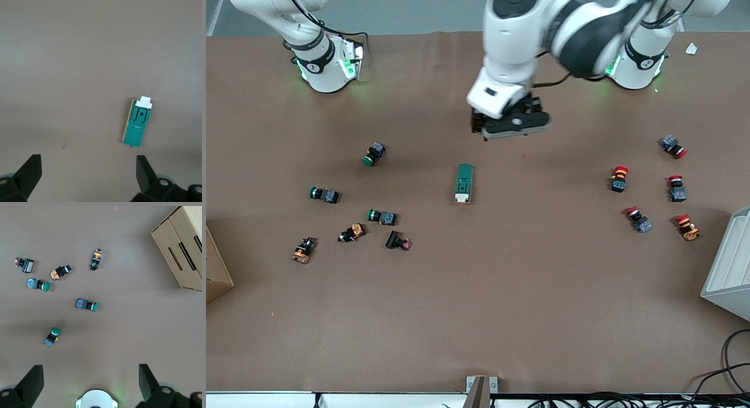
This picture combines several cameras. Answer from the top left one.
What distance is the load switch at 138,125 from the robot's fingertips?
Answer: Distance is 27.5 cm.
